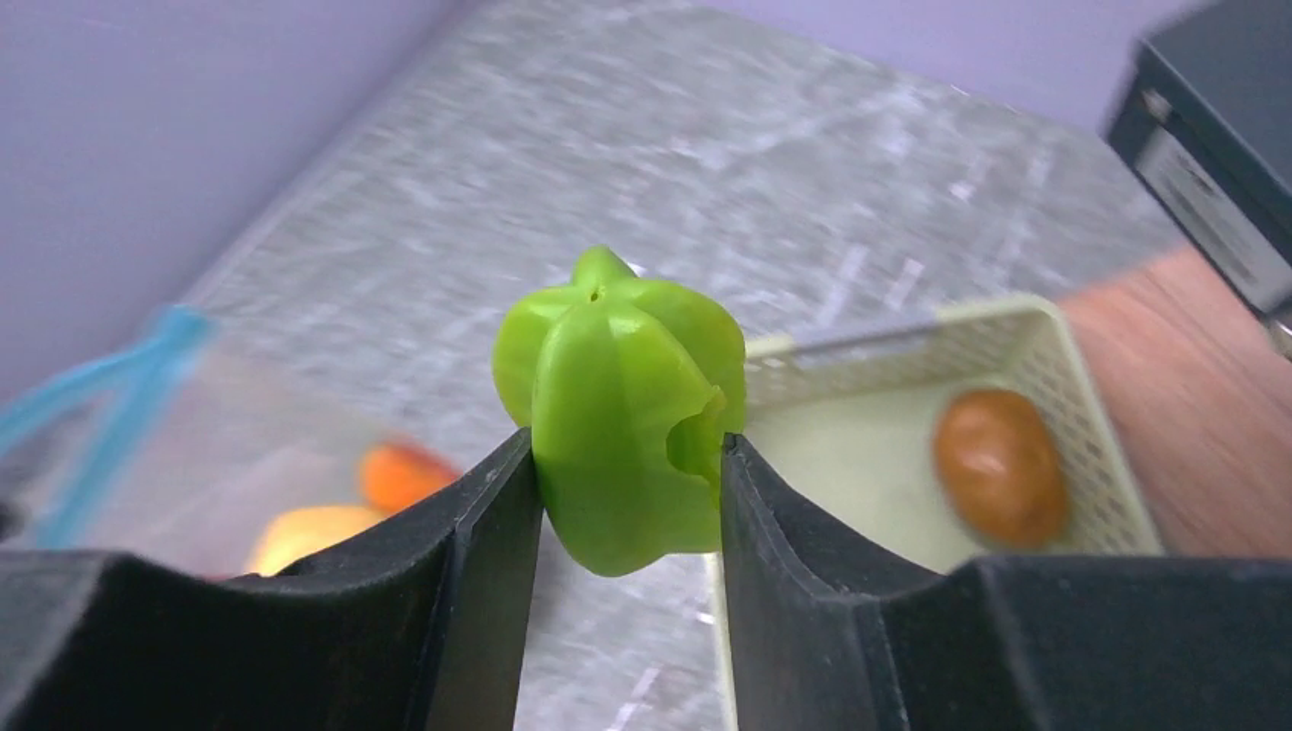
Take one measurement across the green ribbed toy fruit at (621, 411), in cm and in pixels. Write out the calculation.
Physical size: about 4.7 cm
Opposite edges: (532, 449), (742, 362)
Size in the image = sqrt((742 - 532)^2 + (449 - 362)^2) = 227 px
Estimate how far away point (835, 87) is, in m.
0.55
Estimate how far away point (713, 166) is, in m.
0.54
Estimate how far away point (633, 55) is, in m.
0.61
